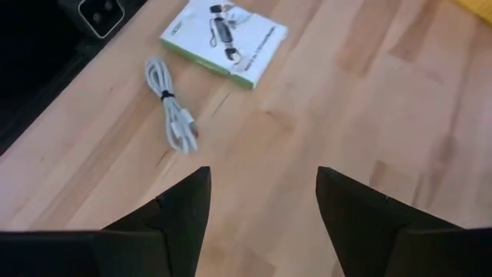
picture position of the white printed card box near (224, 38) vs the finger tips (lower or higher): Higher.
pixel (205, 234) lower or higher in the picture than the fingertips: Lower.
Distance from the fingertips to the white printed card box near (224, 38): 8 in.
